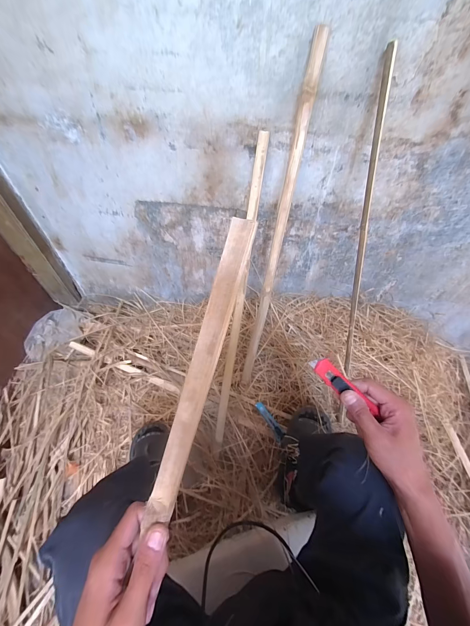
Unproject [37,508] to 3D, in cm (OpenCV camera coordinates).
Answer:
(-56.6, 56.0, 75.5)

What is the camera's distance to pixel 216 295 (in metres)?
0.25

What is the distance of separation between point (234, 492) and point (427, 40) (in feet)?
3.60

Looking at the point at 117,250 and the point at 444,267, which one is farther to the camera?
the point at 117,250

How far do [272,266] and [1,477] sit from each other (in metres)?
0.99

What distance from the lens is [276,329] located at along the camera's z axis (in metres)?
0.94

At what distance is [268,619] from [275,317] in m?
0.71

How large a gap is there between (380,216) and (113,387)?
1.00m

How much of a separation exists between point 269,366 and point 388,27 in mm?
839

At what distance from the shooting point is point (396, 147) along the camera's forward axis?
579mm

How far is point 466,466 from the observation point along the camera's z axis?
0.80 metres

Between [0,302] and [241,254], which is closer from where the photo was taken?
[241,254]

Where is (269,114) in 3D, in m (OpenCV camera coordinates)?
(0.075, -0.429, 0.568)

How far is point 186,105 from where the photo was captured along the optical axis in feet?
1.91

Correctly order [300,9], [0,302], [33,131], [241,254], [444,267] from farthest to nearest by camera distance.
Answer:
[0,302] > [444,267] > [33,131] > [300,9] > [241,254]

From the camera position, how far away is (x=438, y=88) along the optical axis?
495 millimetres

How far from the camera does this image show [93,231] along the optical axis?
2.956ft

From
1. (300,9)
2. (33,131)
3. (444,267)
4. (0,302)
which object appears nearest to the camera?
(300,9)

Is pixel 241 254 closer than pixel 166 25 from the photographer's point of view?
Yes

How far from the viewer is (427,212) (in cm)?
67.8

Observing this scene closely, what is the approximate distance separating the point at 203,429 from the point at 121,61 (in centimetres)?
96.0

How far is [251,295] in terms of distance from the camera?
3.233 ft

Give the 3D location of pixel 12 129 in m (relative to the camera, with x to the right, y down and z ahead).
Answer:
(-0.570, -0.469, 0.674)
